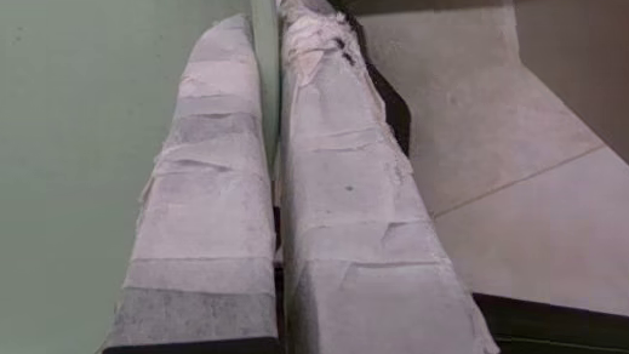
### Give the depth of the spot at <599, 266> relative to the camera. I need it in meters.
1.186

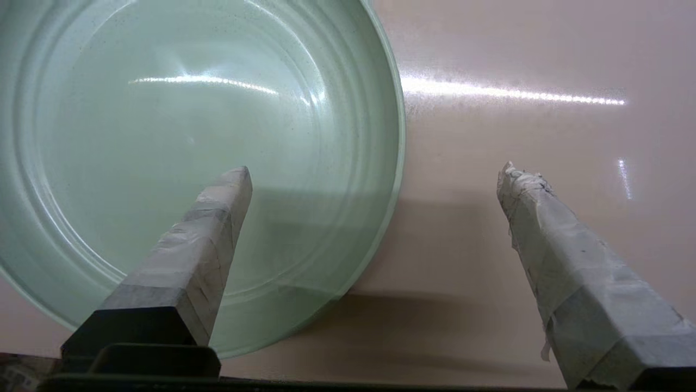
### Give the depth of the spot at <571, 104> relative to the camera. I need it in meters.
0.172

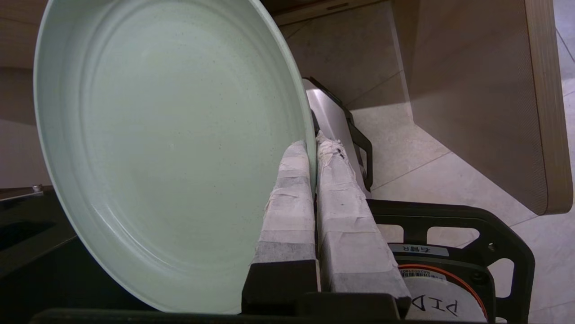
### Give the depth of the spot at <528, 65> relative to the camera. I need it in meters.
0.204

